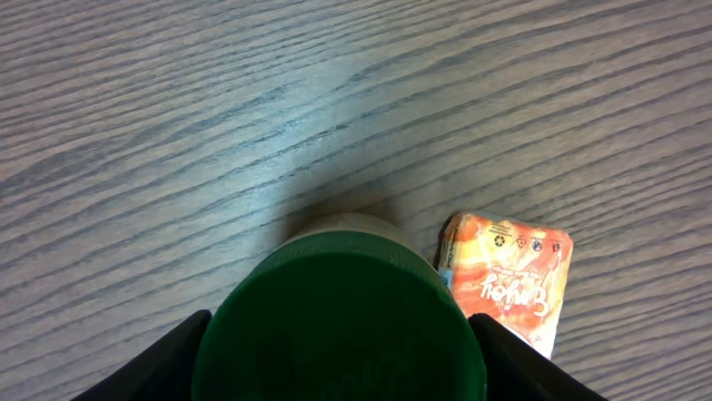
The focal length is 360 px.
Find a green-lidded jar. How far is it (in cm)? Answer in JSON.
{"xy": [339, 326], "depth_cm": 7.1}
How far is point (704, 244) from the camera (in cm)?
19.1
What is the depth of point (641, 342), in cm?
19.2
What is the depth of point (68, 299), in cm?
17.1
